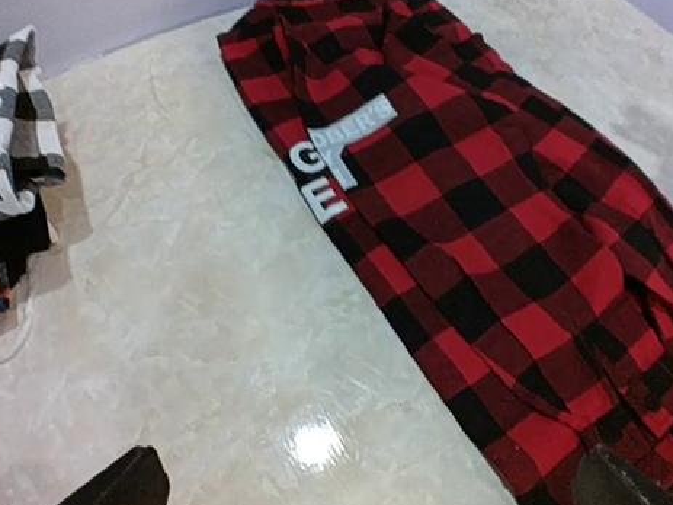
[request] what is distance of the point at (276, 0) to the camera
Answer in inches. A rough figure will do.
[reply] Looking through the camera, the point at (276, 0) is about 20 in away.
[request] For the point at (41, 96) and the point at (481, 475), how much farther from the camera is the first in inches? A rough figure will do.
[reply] The depth of the point at (41, 96) exceeds that of the point at (481, 475) by 3 in.
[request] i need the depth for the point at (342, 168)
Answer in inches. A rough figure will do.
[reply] From where the picture was taken, the point at (342, 168) is about 15 in away.
